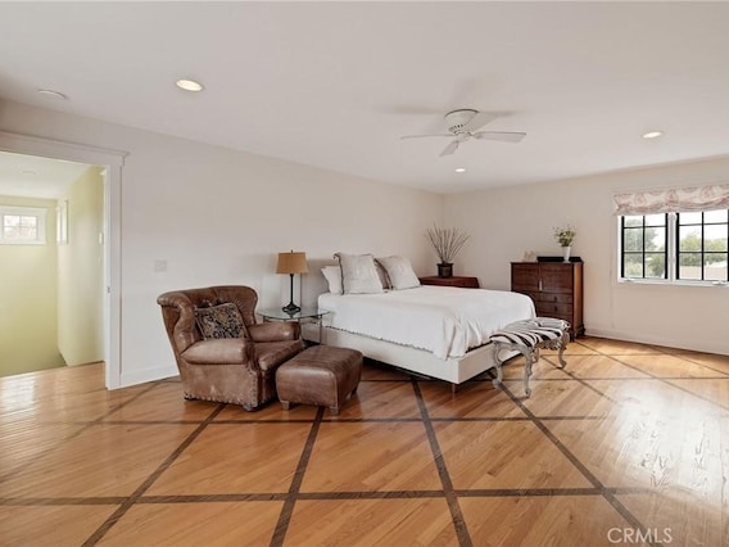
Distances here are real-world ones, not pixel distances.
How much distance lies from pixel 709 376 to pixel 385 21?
4435 millimetres

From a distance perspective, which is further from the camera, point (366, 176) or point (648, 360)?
point (366, 176)

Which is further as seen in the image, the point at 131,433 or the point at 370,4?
the point at 131,433

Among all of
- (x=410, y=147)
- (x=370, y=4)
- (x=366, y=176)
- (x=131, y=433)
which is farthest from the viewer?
(x=366, y=176)

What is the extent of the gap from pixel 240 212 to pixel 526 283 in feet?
13.8

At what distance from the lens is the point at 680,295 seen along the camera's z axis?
456cm

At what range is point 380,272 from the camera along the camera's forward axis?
16.8 ft

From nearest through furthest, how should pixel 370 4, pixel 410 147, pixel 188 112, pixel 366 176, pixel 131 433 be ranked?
pixel 370 4 < pixel 131 433 < pixel 188 112 < pixel 410 147 < pixel 366 176

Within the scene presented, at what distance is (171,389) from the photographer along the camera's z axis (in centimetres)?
349

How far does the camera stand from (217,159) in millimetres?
4094

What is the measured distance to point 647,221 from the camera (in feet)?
16.0

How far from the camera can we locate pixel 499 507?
1761mm

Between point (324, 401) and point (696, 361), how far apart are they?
4.32 metres

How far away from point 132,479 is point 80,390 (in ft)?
6.27

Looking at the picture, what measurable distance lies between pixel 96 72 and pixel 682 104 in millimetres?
4301

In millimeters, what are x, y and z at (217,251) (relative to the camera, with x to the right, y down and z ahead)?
(-1628, -248, 4110)

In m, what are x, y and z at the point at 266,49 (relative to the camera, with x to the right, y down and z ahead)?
(-0.57, -1.32, 2.15)

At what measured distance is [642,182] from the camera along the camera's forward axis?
4.76 metres

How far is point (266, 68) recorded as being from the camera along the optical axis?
237 centimetres

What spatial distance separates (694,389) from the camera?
3169mm

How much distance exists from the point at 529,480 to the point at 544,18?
97.0 inches

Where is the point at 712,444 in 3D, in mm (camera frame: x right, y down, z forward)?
(2301, 1132, 2260)
